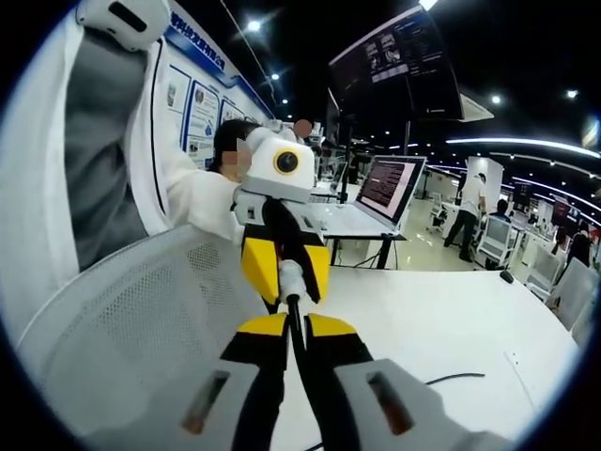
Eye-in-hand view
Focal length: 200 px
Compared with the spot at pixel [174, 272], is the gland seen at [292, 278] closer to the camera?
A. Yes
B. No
A.
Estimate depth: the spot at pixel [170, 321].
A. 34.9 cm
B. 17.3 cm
B.
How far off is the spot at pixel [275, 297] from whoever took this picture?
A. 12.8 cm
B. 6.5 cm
A.
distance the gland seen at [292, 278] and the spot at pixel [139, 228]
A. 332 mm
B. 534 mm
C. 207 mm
C.
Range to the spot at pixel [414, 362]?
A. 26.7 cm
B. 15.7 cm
A.
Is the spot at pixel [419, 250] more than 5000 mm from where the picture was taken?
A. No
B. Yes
A.
